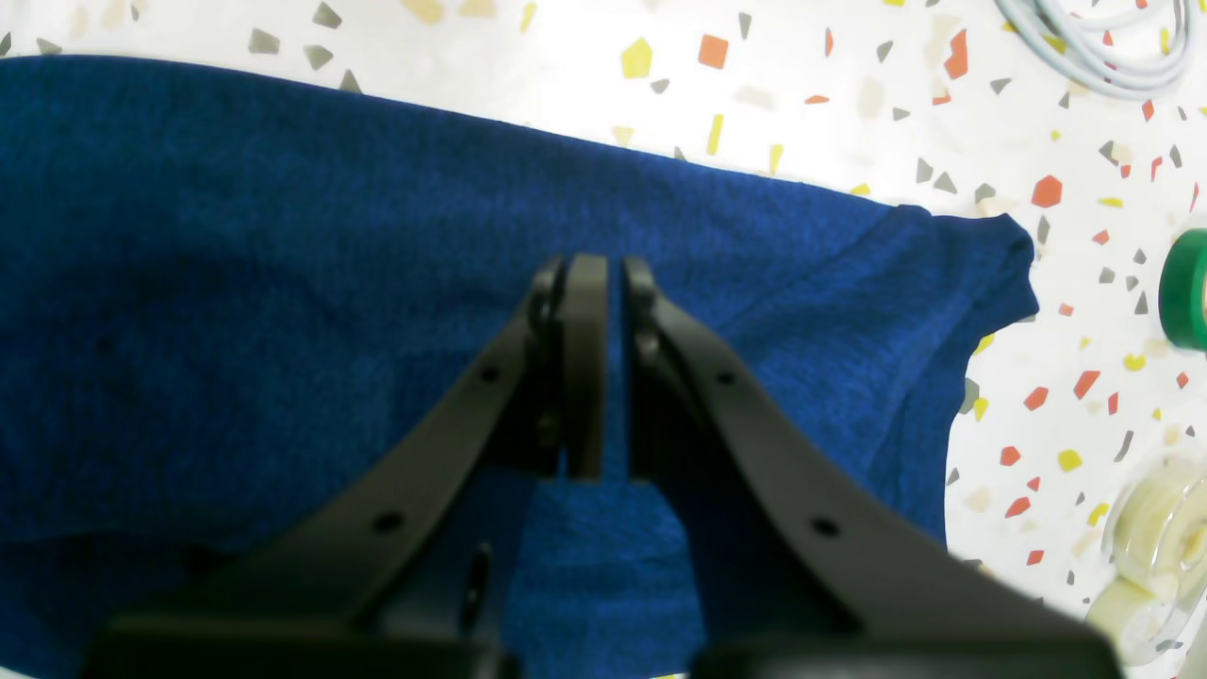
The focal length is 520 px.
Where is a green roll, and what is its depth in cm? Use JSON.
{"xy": [1188, 287], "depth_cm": 20.7}
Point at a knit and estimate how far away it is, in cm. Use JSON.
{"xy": [237, 311], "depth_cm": 13.0}
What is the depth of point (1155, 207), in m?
0.205
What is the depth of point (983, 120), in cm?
18.5
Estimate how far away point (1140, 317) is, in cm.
21.2
